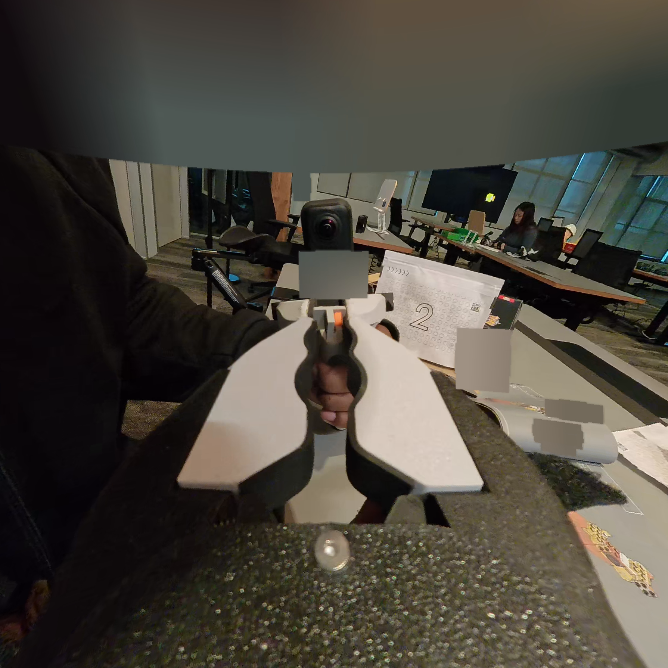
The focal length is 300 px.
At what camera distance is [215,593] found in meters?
0.043

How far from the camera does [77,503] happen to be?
0.185 m

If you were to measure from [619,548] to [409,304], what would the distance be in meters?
0.334

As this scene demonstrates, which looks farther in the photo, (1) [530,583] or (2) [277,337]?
(2) [277,337]

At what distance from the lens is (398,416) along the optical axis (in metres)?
0.079

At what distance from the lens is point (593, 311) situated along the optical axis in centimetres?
239.7

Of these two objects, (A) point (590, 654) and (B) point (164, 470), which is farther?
(B) point (164, 470)

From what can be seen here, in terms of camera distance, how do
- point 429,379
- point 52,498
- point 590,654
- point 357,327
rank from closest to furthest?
point 590,654, point 429,379, point 357,327, point 52,498

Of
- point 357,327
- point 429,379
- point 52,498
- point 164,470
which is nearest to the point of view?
point 164,470

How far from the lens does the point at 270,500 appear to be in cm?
6.8

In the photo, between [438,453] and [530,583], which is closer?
[530,583]

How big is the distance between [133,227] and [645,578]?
3.552m

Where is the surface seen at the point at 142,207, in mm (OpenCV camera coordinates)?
(-1820, -1196, 2883)

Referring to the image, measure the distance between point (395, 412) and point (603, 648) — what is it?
5.0 cm

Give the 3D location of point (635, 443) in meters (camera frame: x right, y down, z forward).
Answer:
(0.370, 0.134, 0.368)

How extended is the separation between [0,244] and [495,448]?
0.224m

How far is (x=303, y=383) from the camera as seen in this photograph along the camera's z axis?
3.84 inches

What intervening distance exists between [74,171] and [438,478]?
27.4cm

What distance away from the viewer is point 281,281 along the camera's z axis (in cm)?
69.3

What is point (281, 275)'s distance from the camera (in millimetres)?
736

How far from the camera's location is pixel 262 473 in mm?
64

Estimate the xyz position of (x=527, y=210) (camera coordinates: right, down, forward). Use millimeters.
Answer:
(2070, -1306, 3273)

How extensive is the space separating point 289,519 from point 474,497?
194 mm
